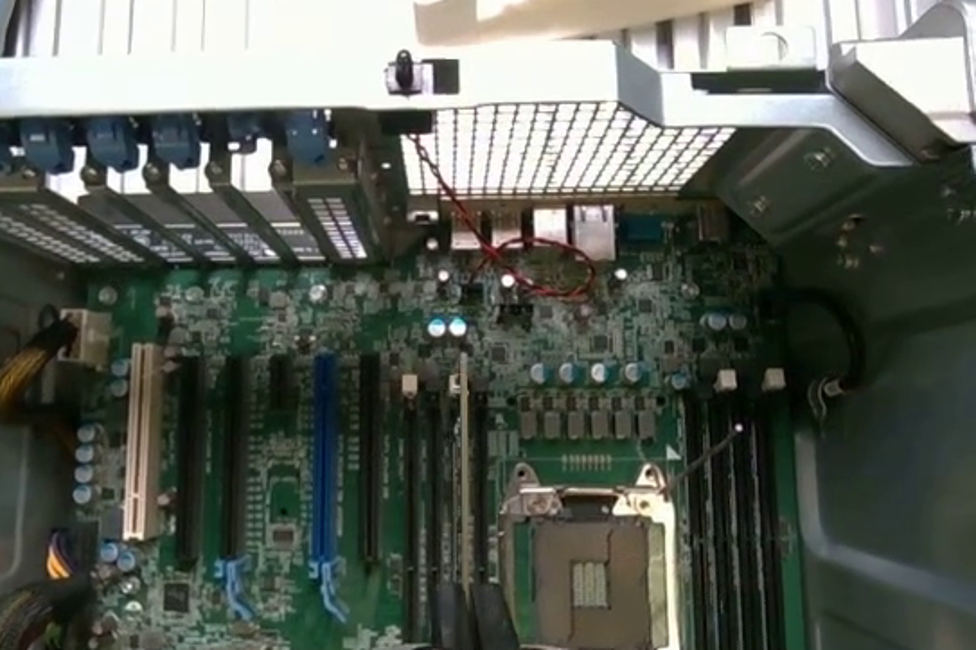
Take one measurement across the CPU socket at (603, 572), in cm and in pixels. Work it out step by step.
True span ≈ 7.5 cm
Endpoints: (501, 577), (674, 570)
Span in pixels = √((674 − 501)² + (577 − 570)²) = 173 px
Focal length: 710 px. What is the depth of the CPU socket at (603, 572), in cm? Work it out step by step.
Distance from the camera = focal length × true span ÷ span in pixels = 710 × 7.5 ÷ 173 = 30.8 cm
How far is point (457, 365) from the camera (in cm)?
32.2
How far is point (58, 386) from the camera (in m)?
0.320
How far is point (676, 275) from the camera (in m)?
0.325
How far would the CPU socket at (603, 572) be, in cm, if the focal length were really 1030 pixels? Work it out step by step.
Distance from the camera = focal length × true span ÷ span in pixels = 1030 × 7.5 ÷ 173 = 44.7 cm
